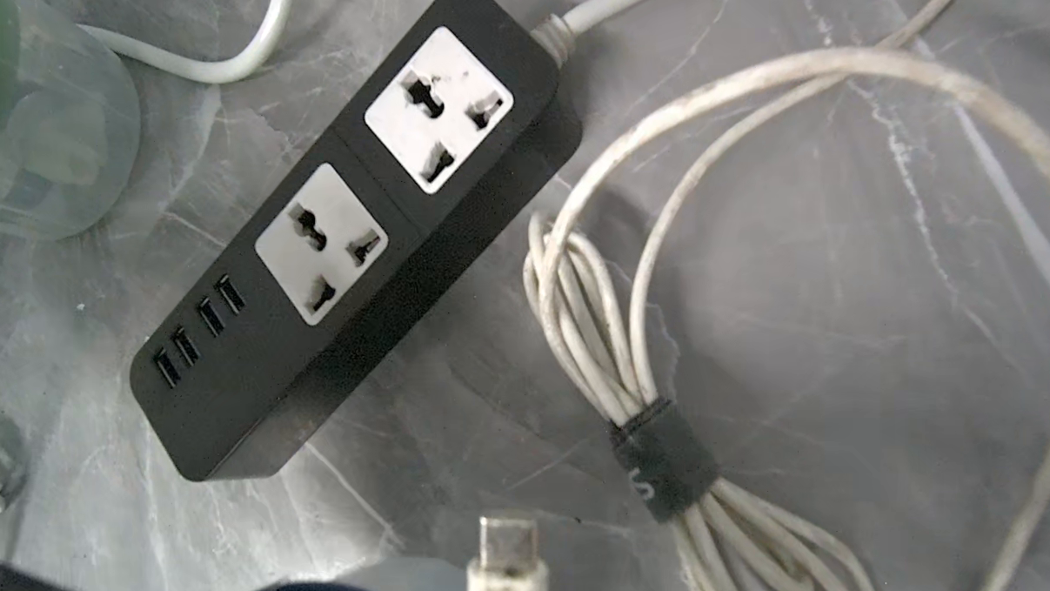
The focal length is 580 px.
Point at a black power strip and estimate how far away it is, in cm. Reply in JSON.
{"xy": [454, 134], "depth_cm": 16.4}
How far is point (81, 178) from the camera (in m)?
0.222
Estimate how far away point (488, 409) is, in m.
0.184
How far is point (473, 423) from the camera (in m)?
0.185
